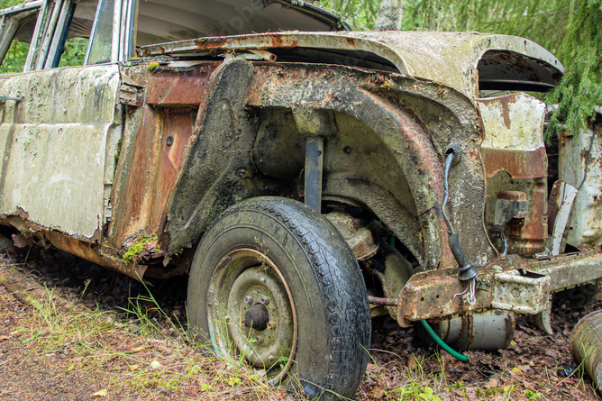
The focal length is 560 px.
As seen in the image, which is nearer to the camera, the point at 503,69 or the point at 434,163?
the point at 434,163

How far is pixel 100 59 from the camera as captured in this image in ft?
11.1

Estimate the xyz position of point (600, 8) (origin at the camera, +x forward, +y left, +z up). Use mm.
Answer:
(3520, -1932, 1237)

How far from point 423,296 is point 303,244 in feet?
1.78

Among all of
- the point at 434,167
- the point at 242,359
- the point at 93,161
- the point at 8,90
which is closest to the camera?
the point at 434,167

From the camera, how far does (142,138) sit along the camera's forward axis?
3074 mm

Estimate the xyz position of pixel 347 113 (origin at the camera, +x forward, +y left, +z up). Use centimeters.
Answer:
(243, -20, 38)

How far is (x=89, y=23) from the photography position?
14.5 feet

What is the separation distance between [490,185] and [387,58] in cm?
78

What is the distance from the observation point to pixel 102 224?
3097 mm

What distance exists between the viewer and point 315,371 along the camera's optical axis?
7.68 feet

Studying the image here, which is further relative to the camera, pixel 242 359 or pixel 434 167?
pixel 242 359

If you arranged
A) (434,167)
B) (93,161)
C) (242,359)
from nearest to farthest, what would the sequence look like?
(434,167)
(242,359)
(93,161)

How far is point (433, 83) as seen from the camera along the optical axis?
2213mm

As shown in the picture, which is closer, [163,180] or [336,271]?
[336,271]

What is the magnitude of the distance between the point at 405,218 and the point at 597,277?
109cm

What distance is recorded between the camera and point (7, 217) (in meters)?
4.05

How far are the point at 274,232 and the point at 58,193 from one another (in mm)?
1658

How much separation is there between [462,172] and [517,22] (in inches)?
138

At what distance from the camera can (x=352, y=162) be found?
2.72m

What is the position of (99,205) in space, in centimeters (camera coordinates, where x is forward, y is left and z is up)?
(310, 111, -2)

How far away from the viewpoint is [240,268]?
278 cm

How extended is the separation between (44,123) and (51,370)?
1652 millimetres
